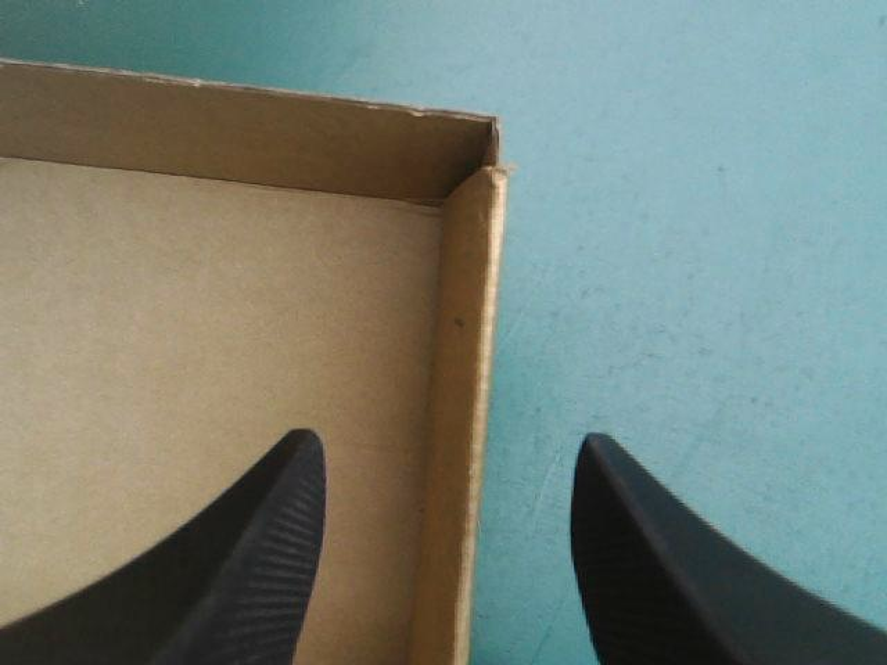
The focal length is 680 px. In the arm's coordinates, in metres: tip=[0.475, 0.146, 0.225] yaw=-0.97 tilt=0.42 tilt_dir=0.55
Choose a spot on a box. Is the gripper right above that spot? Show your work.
Box: at (239, 263)
Where the gripper would land: (436, 408)
Gap right in the picture ≈ -0.074 m
Gap up in the picture ≈ 0.051 m
Picture right, in the arm's axes = (cos(yaw), sin(yaw)) = (cos(-0.97), sin(-0.97)) = (0.565, -0.825)
Picture up, in the arm's axes = (-sin(yaw), cos(yaw)) = (0.825, 0.565)
Move = gap right × picture right + gap up × picture up = -0.074 × (0.565, -0.825) + 0.051 × (0.825, 0.565) = (0.000, 0.090) m
New position = tip + move = (0.475, 0.146) + (0.000, 0.090) = (0.475, 0.236) m
Distance to move = √(0.000² + 0.090²) = 0.090 m
Lined up (within 0.02 m)? 0.090 ≥ 0.02, so no
